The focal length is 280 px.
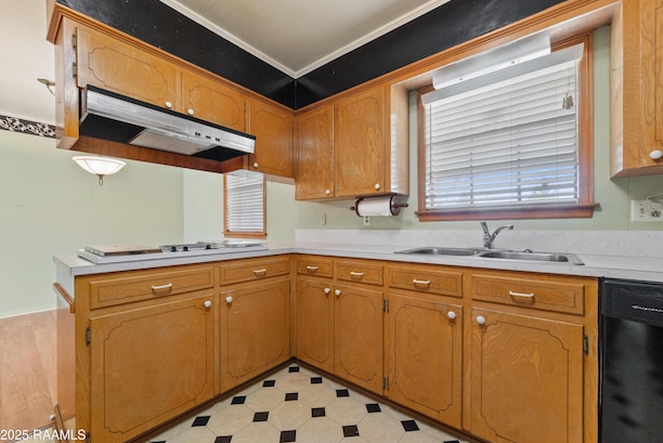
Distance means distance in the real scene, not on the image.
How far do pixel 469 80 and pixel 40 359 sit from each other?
4024 mm

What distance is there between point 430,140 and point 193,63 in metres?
1.78

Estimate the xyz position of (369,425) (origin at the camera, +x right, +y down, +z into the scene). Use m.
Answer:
(0.22, 1.15, 1.57)

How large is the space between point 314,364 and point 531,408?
53.2 inches

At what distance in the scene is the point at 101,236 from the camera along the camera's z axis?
13.5 ft

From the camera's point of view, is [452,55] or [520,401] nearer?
[520,401]

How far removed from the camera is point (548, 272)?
117cm

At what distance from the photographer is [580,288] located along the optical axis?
1113 mm

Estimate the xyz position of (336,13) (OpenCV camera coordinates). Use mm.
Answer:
(37, -1470, 2024)

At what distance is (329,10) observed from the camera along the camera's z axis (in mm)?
1996

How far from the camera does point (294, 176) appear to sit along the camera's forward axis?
2.66 metres

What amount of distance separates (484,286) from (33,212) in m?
5.11

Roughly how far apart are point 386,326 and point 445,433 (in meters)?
0.61

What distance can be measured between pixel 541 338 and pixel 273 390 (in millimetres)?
1617

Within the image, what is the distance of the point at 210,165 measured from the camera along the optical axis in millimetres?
2419

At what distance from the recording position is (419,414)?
160cm

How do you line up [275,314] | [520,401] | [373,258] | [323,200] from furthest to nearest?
[323,200], [275,314], [373,258], [520,401]

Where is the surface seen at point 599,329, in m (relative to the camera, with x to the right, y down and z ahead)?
(1.04, 0.42, 1.08)

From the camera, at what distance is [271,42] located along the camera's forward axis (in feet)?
7.67

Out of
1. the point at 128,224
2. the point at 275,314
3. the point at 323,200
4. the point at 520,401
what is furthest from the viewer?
the point at 128,224

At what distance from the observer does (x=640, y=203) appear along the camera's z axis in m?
1.42

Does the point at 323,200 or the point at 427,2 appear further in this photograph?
the point at 323,200

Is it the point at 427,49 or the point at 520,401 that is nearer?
the point at 520,401
